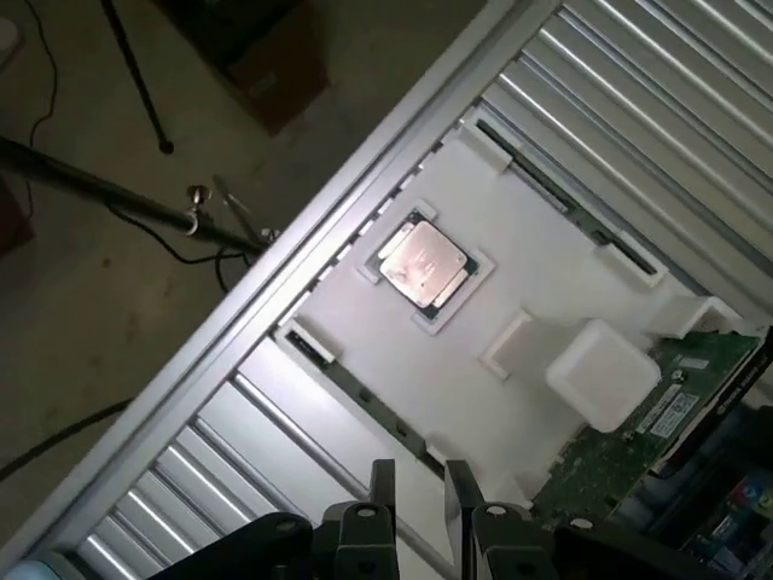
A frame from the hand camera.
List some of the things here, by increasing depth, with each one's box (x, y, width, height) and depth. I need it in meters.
green circuit board: [533, 332, 228, 197], 0.240 m
silver CPU processor: [378, 221, 91, 87], 0.286 m
black tripod: [100, 0, 74, 155], 0.971 m
brown cardboard box: [227, 0, 102, 134], 1.002 m

